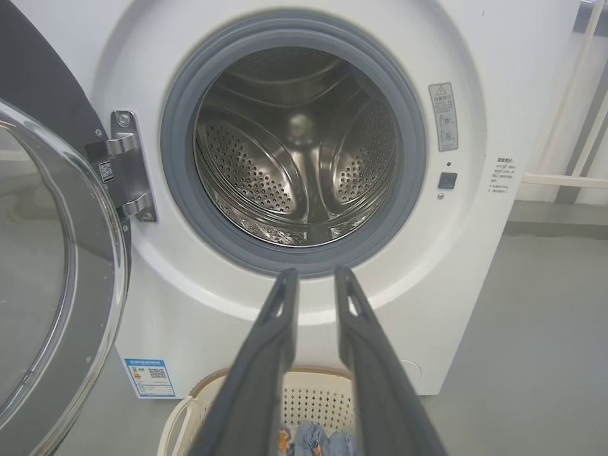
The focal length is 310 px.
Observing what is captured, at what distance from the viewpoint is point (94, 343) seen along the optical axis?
0.310m

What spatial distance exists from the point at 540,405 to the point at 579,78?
3.837 ft

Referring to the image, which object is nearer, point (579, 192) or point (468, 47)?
point (468, 47)

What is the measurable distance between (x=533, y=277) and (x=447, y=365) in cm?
67.2

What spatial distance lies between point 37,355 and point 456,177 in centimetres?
49.2

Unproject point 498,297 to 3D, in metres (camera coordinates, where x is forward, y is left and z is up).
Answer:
(0.887, -0.574, -0.208)

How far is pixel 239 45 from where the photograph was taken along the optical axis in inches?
12.57

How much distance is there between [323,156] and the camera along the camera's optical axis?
0.671 meters

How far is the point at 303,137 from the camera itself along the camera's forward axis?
66.1 cm

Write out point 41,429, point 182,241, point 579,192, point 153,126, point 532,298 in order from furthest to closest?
1. point 579,192
2. point 532,298
3. point 182,241
4. point 153,126
5. point 41,429

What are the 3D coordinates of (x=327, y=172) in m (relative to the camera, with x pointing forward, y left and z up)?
(0.662, -0.049, 0.118)

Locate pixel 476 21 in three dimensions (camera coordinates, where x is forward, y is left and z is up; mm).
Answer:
(299, -177, 213)

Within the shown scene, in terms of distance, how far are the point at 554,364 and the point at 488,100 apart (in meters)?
0.683

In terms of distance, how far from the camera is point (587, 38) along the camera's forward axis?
97.3 centimetres

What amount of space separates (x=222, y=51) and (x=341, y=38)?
0.124 m

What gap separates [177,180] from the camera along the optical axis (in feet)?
1.293

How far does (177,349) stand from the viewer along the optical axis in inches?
20.28

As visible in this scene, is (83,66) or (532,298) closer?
(83,66)

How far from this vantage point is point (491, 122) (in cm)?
34.9

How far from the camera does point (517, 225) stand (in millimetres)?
1214

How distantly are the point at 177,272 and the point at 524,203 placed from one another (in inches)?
59.22

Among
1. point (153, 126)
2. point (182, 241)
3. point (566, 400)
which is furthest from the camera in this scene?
point (566, 400)
